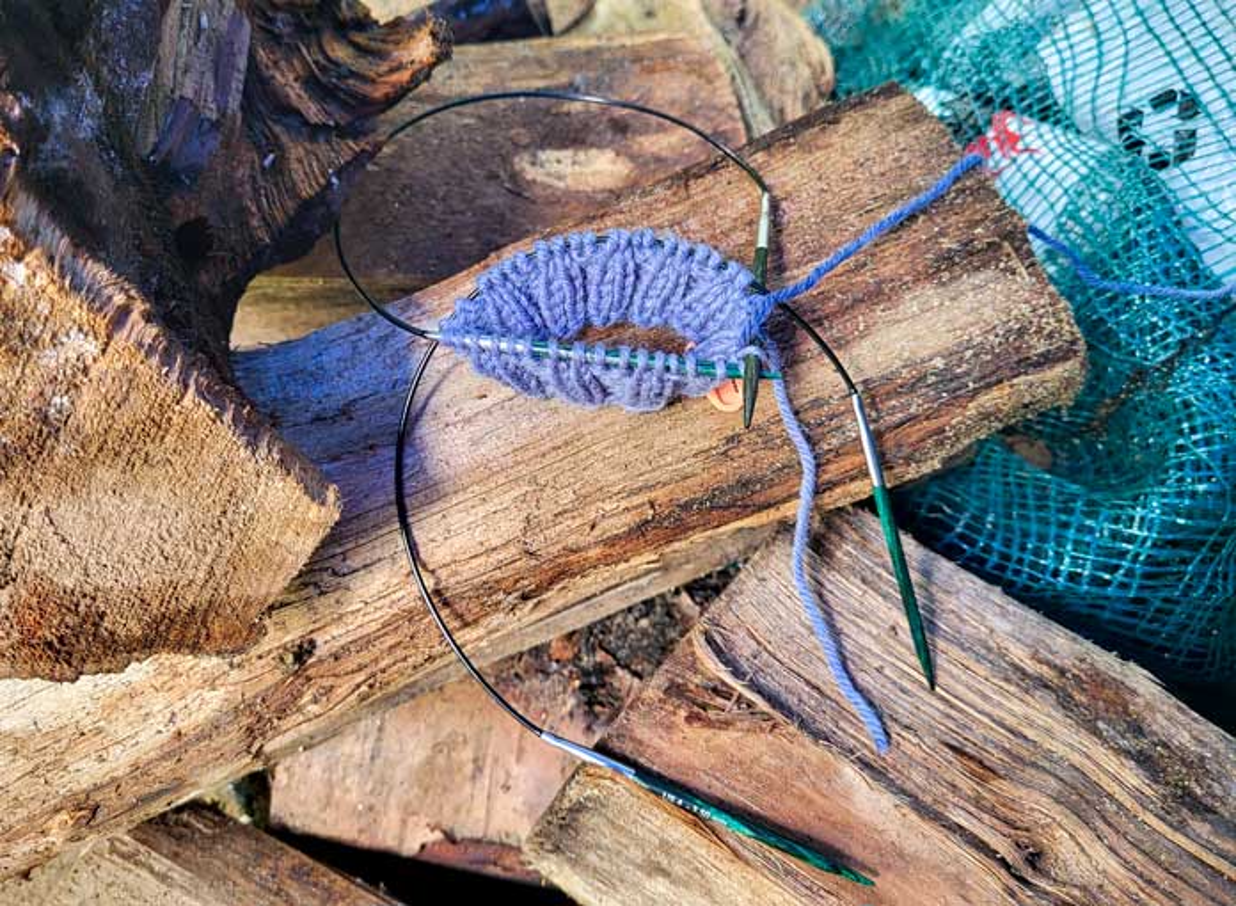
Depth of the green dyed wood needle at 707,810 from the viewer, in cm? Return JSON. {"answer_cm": 44.3}
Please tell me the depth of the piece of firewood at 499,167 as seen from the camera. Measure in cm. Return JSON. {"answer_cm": 59.1}
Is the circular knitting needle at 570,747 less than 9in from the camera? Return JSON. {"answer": false}
